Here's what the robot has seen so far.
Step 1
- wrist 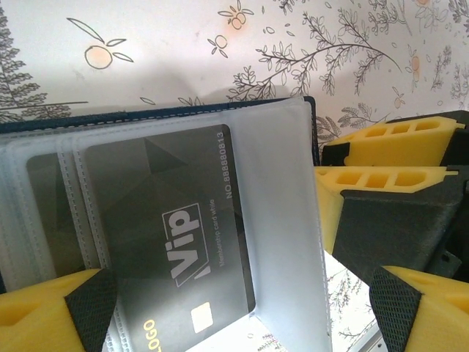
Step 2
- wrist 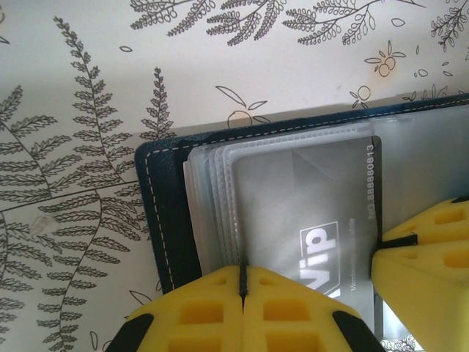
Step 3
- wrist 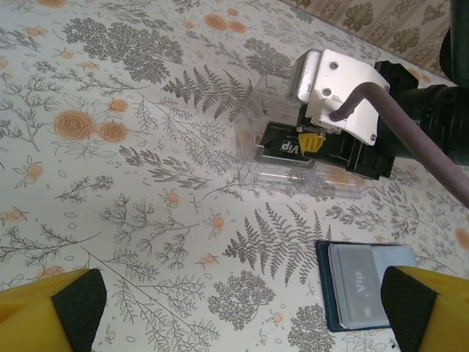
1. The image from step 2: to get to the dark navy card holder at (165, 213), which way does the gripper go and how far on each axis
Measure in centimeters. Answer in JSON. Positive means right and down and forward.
{"right_cm": -2.4, "down_cm": -2.2, "forward_cm": 0.7}
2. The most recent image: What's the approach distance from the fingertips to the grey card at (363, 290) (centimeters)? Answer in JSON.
{"estimate_cm": 18.3}
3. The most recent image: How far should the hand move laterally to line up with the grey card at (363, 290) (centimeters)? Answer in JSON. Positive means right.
{"right_cm": 15.3}
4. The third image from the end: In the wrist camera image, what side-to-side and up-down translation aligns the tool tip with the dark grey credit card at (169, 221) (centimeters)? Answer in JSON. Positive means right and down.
{"right_cm": -2.7, "down_cm": -1.0}
